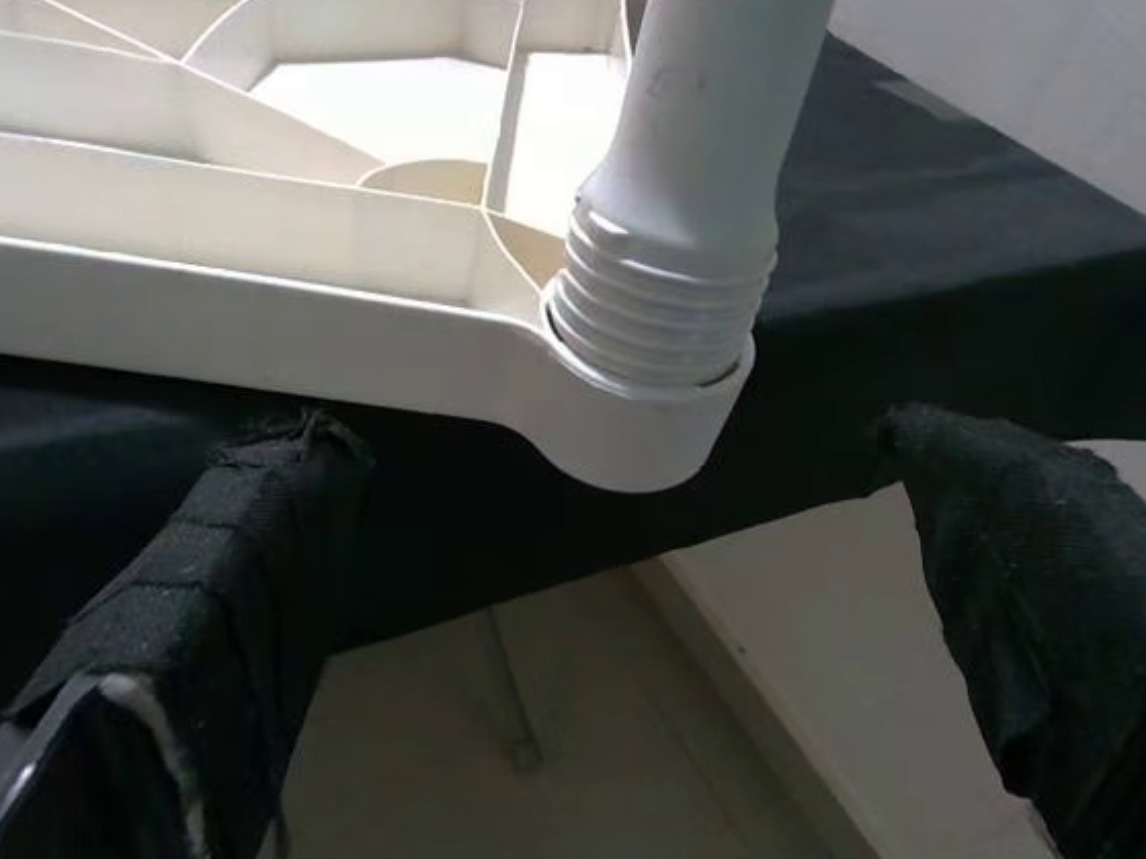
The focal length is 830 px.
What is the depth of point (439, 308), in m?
0.174
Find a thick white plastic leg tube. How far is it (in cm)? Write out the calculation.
Location: (655, 300)
Edge pixels: (629, 94), (788, 141)
Span in pixels = √((788 - 629)² + (141 - 94)²) = 166 px
Real span ≈ 3.4 cm
Distance = focal length × real span / span in pixels = 830 × 3.4 / 166 = 17.0 cm
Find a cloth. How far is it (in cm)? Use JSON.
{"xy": [1073, 601], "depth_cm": 6.9}
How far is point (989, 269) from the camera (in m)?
0.310
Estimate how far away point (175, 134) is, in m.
0.246
